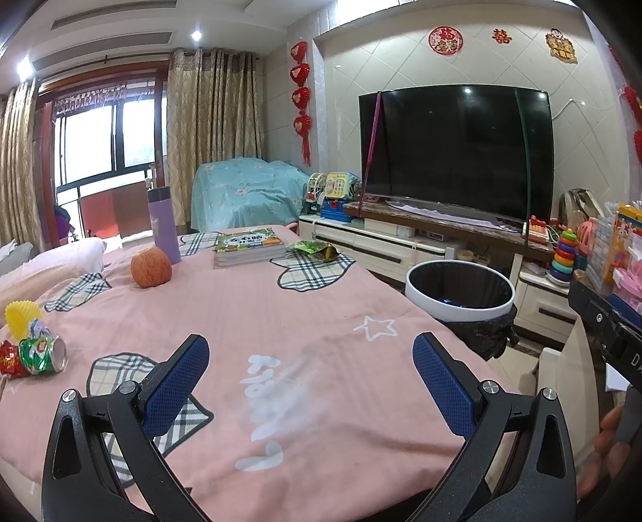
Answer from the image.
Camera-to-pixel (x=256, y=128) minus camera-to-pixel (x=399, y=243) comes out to 120 centimeters.
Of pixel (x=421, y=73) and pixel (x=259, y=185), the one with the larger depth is pixel (x=259, y=185).
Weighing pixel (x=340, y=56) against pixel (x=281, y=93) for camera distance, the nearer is pixel (x=340, y=56).
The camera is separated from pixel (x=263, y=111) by 248 centimeters.
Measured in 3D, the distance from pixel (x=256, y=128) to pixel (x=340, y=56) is 130 centimeters.
